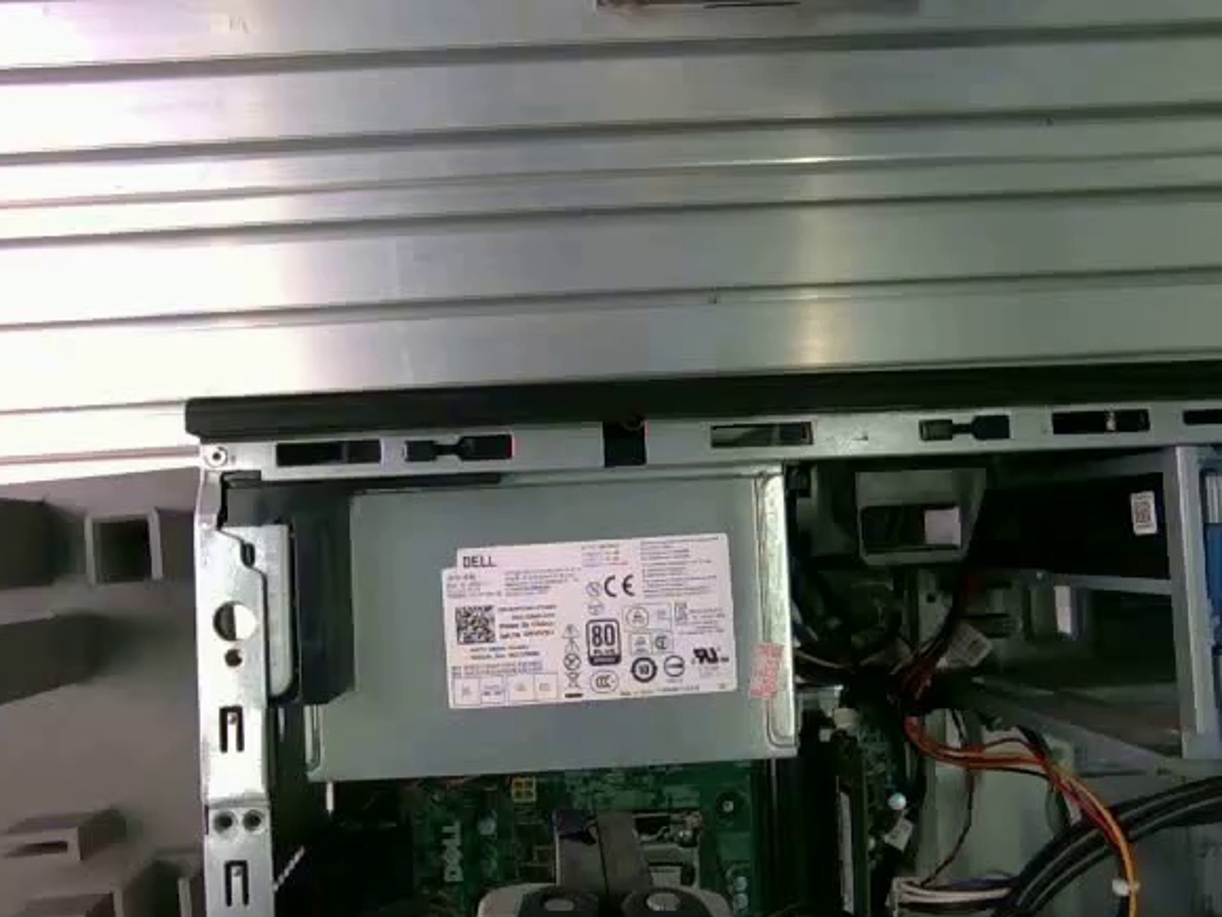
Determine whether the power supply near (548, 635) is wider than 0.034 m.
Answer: Yes
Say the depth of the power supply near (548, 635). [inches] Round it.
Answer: 9 in
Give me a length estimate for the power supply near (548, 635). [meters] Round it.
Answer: 0.12 m
